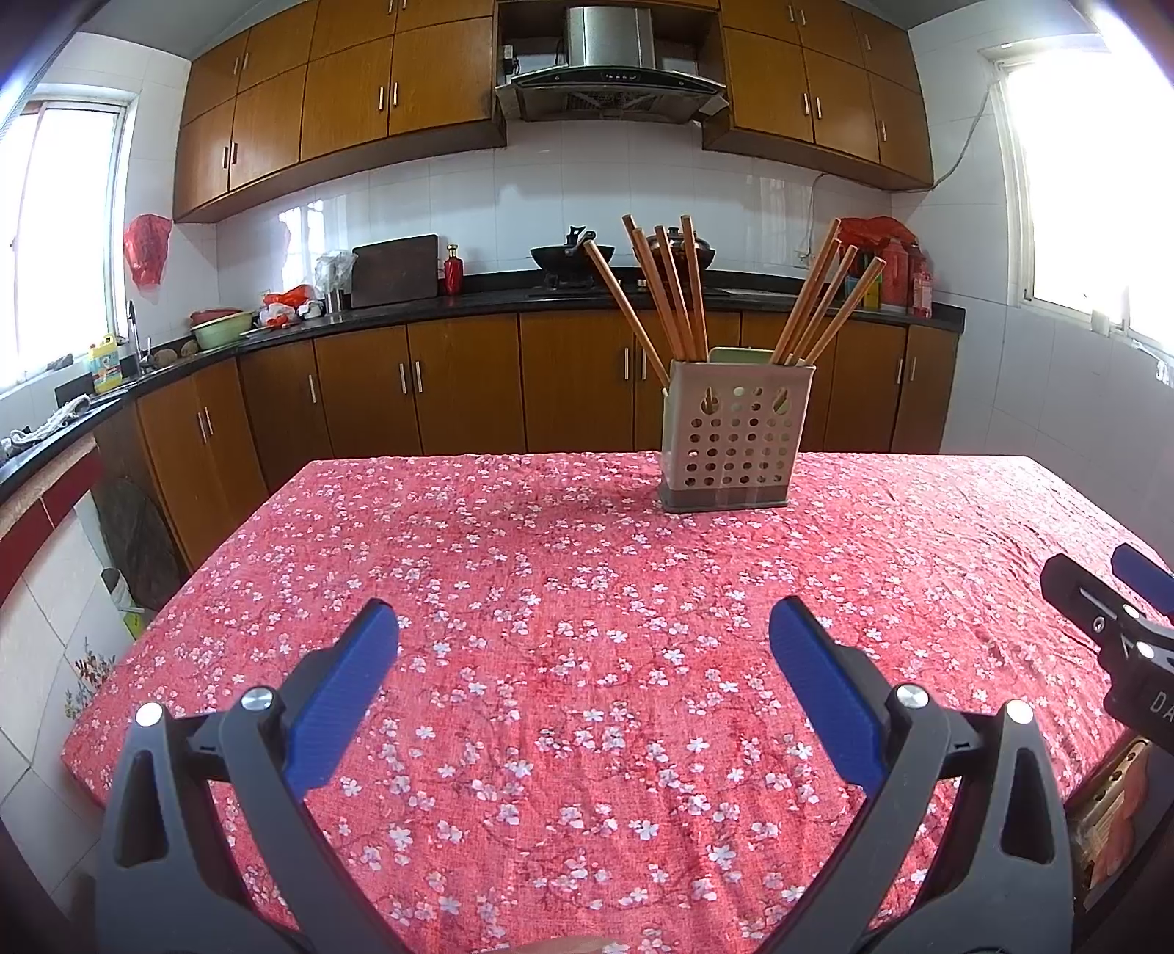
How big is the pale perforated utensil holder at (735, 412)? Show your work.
Real size ≈ 15.3 cm
Opposite edges: (730, 509), (742, 348)
Apparent size = √((742 − 730)² + (509 − 348)²) = 161 px
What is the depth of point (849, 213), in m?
1.724
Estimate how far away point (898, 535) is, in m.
0.361
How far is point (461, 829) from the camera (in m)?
0.154
